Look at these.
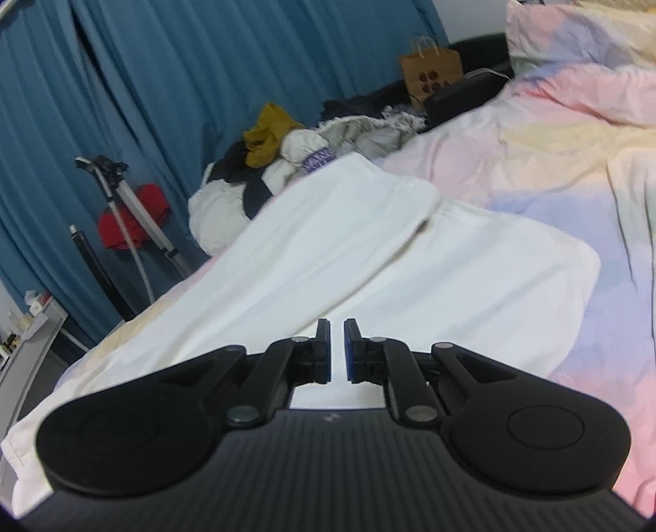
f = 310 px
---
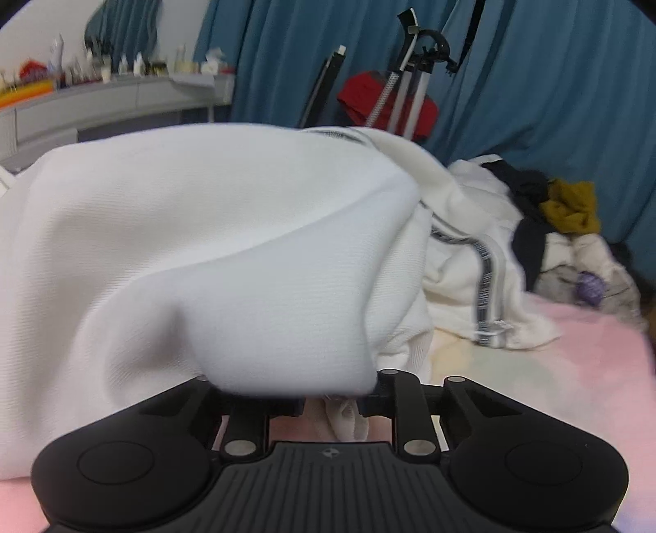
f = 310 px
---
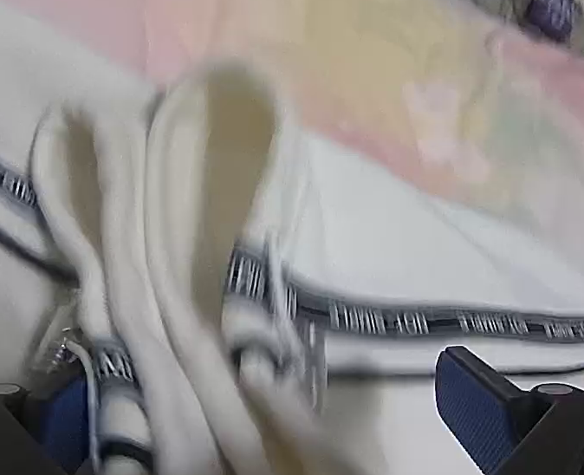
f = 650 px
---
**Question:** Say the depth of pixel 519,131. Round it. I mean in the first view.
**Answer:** Estimated at 44 centimeters.

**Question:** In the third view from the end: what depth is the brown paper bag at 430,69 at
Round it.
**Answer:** Looks like 127 centimeters.

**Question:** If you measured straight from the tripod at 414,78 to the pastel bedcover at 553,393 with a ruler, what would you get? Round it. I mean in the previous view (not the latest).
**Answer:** Estimated: 108 centimeters.

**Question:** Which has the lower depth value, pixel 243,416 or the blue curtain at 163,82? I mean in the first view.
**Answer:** That's pixel 243,416.

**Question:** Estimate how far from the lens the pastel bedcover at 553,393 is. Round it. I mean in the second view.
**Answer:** About 21 centimeters.

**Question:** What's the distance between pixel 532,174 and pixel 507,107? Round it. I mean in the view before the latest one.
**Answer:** Around 35 centimeters.

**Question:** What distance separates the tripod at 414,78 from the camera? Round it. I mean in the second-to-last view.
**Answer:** The depth is 89 centimeters.

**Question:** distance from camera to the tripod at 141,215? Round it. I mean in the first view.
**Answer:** It's roughly 115 centimeters from the lens.

